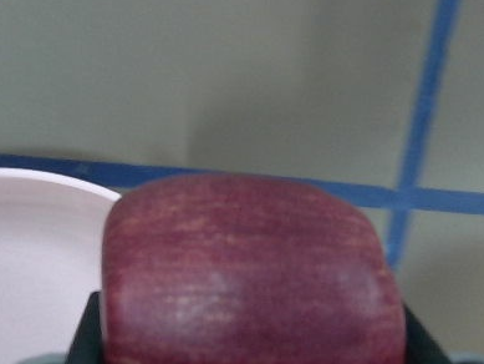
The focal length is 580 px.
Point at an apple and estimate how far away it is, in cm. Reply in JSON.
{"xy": [254, 312], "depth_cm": 11.9}
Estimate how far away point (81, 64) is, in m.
0.226
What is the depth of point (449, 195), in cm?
25.9
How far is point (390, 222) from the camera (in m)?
0.258
